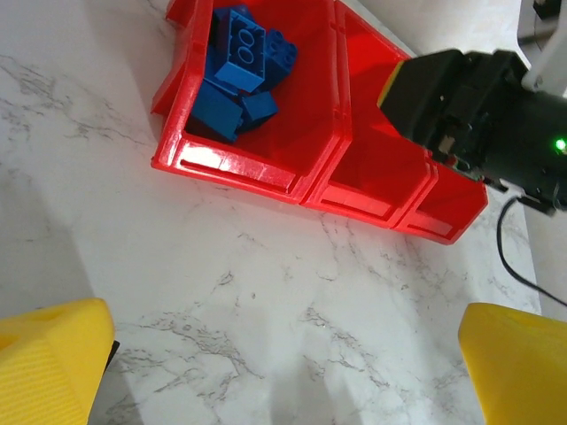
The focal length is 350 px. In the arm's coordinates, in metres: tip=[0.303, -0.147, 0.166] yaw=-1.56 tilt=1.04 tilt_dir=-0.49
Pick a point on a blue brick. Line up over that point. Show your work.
Blue brick: at (241, 39)
Going straight down, the gripper lands at: (126, 325)
Offset right in the picture ~ 0.036 m
Offset up in the picture ~ 0.206 m
Picture right, in the arm's axes = (cos(yaw), sin(yaw)) = (cos(-1.56), sin(-1.56)) = (0.011, -1.000)
Picture up, in the arm's axes = (-sin(yaw), cos(yaw)) = (1.000, 0.011)
Move = offset right * picture right + offset up * picture up = 0.036 * (0.011, -1.000) + 0.206 * (1.000, 0.011) = (0.206, -0.034) m
New position = tip + move = (0.303, -0.147) + (0.206, -0.034) = (0.509, -0.181) m
Length of the move = sqrt(0.206**2 + (-0.034)**2) = 0.209 m
Lined up before moving (within 0.02 m)? 0.209 >= 0.02, so no
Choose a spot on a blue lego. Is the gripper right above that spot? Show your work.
Blue lego: at (215, 119)
Going straight down, the gripper lands at: (126, 325)
Offset right in the picture ~ 0.030 m
Offset up in the picture ~ 0.141 m
Picture right, in the arm's axes = (cos(yaw), sin(yaw)) = (cos(-1.56), sin(-1.56)) = (0.011, -1.000)
Picture up, in the arm's axes = (-sin(yaw), cos(yaw)) = (1.000, 0.011)
Move = offset right * picture right + offset up * picture up = 0.030 * (0.011, -1.000) + 0.141 * (1.000, 0.011) = (0.141, -0.028) m
New position = tip + move = (0.303, -0.147) + (0.141, -0.028) = (0.444, -0.175) m
Length of the move = sqrt(0.141**2 + (-0.028)**2) = 0.144 m
Lined up (within 0.02 m)? 0.144 >= 0.02, so no
